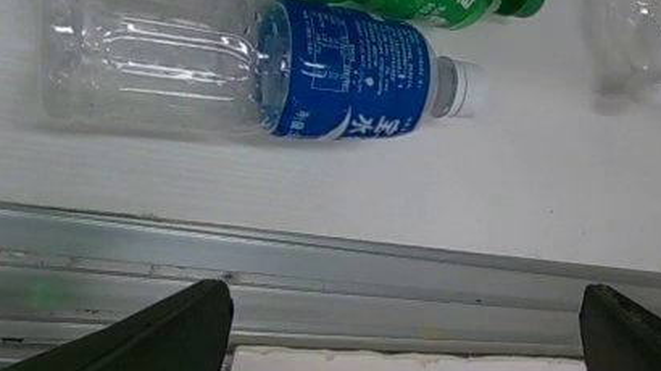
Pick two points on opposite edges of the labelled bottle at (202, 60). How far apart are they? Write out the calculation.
Physical size ≈ 20.3 cm
Edges: (40, 39), (485, 98)
Size in pixels = √((485 - 40)² + (98 - 39)²) = 449 px
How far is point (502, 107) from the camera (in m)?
0.399
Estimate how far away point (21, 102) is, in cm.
27.8
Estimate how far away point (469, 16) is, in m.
0.315
